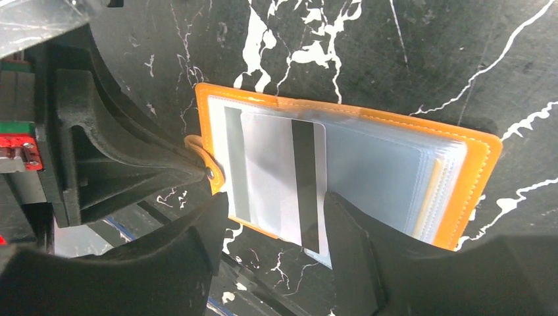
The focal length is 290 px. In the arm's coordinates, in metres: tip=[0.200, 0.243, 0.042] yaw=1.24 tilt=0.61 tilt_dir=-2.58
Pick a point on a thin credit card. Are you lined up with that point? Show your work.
Thin credit card: at (283, 141)
Going straight down, the gripper lands at: (292, 178)
Offset right in the picture ≈ -0.006 m
Offset up in the picture ≈ 0.022 m
Picture right, in the arm's axes = (cos(yaw), sin(yaw)) = (cos(1.24), sin(1.24)) = (0.325, 0.946)
Picture up, in the arm's axes = (-sin(yaw), cos(yaw)) = (-0.946, 0.325)
Move = offset right × picture right + offset up × picture up = -0.006 × (0.325, 0.946) + 0.022 × (-0.946, 0.325) = (-0.023, 0.001) m
Goal = tip + move = (0.200, 0.243) + (-0.023, 0.001) = (0.177, 0.244) m
Length of the move = √((-0.023)² + 0.001²) = 0.023 m
Lined up (within 0.02 m)? 0.023 ≥ 0.02, so no
